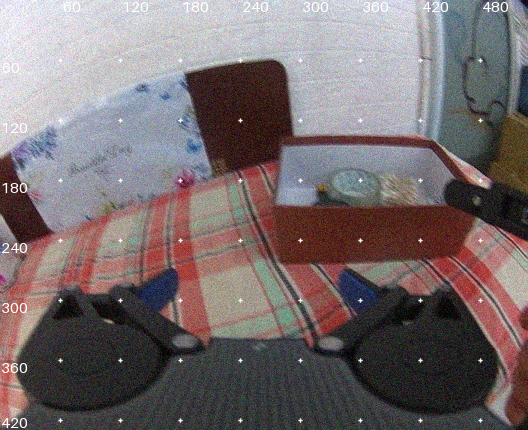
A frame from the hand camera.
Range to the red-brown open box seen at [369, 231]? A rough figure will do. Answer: ~26 centimeters.
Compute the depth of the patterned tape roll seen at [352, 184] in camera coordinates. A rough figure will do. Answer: ~40 centimeters.
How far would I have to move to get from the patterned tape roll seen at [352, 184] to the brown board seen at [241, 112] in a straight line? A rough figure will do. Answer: ~27 centimeters.
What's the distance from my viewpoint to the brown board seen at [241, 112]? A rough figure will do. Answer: ~48 centimeters.
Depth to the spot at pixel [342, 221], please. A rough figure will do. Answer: ~26 centimeters.
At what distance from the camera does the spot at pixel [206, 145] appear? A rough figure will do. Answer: ~50 centimeters.
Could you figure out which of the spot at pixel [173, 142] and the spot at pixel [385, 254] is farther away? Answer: The spot at pixel [173, 142].
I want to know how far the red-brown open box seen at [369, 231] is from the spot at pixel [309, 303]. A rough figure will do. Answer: ~11 centimeters.
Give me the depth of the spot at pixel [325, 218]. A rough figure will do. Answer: ~26 centimeters.
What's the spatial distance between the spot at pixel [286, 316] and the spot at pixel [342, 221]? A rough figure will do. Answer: ~12 centimeters.
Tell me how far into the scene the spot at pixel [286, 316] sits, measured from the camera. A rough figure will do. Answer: ~26 centimeters.
